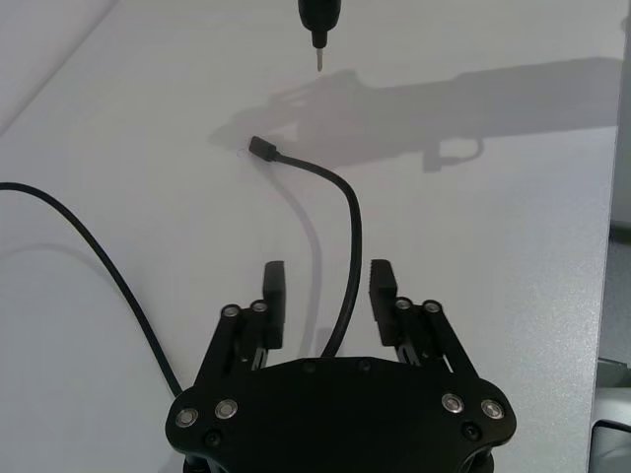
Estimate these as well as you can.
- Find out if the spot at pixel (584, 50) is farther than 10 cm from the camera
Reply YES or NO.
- YES.
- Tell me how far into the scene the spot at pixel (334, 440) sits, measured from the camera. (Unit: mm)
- ~92 mm.
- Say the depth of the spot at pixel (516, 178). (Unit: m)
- ~0.260 m.
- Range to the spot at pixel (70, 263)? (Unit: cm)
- ~30.9 cm.
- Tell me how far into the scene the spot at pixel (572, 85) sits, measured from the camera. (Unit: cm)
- ~29.3 cm.
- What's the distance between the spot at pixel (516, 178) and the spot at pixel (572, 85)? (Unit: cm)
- ~10.3 cm.
